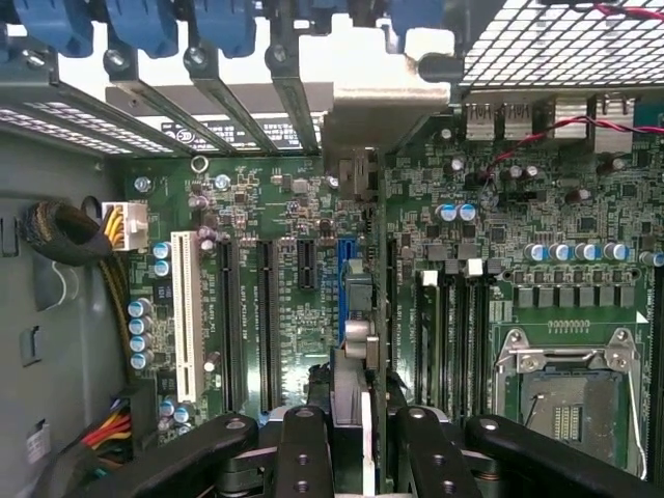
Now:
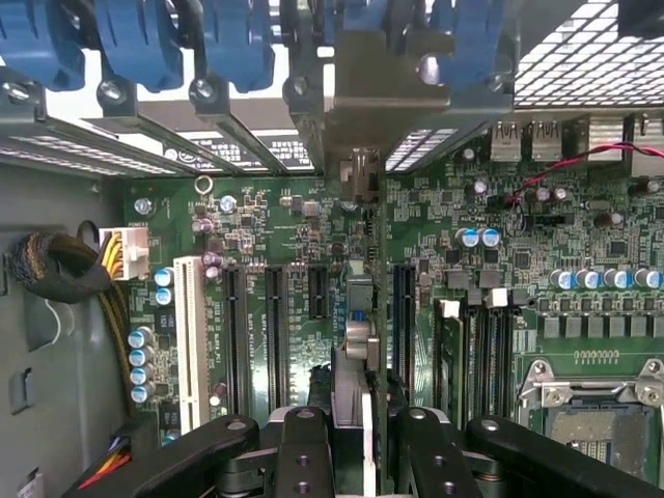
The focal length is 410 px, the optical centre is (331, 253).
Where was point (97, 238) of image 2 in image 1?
[99, 212]
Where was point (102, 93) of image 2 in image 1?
[108, 60]
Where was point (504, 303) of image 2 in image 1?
[480, 272]
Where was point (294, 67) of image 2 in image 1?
[275, 39]
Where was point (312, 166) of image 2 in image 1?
[301, 146]
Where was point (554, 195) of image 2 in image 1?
[526, 172]
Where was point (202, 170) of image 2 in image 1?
[199, 150]
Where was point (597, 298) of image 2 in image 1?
[568, 270]
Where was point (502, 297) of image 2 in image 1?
[478, 266]
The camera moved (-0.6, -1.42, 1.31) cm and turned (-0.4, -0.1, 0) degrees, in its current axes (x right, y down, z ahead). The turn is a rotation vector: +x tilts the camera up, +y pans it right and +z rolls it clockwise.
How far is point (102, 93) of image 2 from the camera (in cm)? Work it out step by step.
Match in image 1: (108, 60)
Lens distortion: small
Corrected for the turn = (108, 60) rotated by (0.4, 0.1, 0) degrees = (108, 57)
Disparity in y = 57 - 93 = -36 px
Pixels from centre = 57 - 253 = -196 px
Depth = (focal length * move down - pixels from centre * move ahead) / disparity = (410 * (-1.42) - (-196) * 1.31) / (-36) = (-582.2 - (-256.76)) / (-36) = -325.44 / (-36) = 9.0 cm
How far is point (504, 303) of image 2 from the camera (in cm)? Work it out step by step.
Match in image 1: (480, 272)
Lens distortion: small
Corrected for the turn = (480, 272) rotated by (0.4, 0.1, 0) degrees = (481, 269)
Disparity in y = 269 - 303 = -34 px
Pixels from centre = 269 - 253 = 16 px
Depth = (focal length * move down - pixels from centre * move ahead) / disparity = (410 * (-1.42) - 16 * 1.31) / (-34) = (-582.2 - 20.96) / (-34) = -603.16 / (-34) = 17.7 cm
